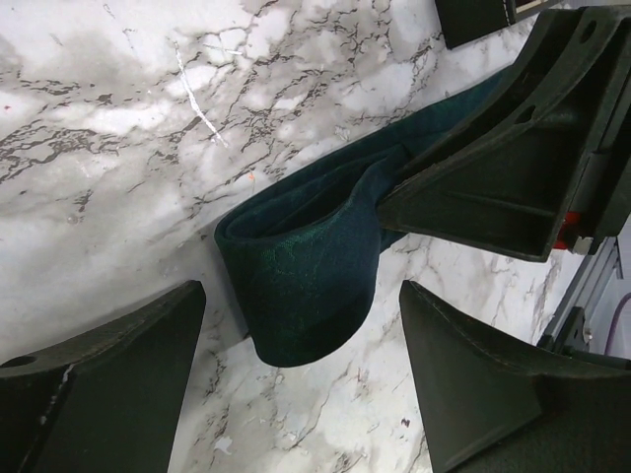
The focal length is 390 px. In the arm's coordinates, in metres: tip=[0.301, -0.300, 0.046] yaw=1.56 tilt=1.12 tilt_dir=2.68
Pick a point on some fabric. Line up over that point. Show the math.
Fabric: at (301, 245)
Going straight down, the gripper lands at: (301, 290)
Offset right in the image ~ -0.012 m
Offset up in the image ~ 0.016 m
Image right, in the arm's axes = (cos(yaw), sin(yaw)) = (cos(1.56), sin(1.56)) = (0.011, 1.000)
Image up, in the arm's axes = (-sin(yaw), cos(yaw)) = (-1.000, 0.011)
Move = offset right * image right + offset up * image up = -0.012 * (0.011, 1.000) + 0.016 * (-1.000, 0.011) = (-0.016, -0.012) m
Target = tip + move = (0.301, -0.300) + (-0.016, -0.012) = (0.285, -0.312) m
Length of the move = sqrt((-0.016)**2 + (-0.012)**2) = 0.02000 m
Lined up to begin with (within 0.02 m)? 0.02000 >= 0.02, so no
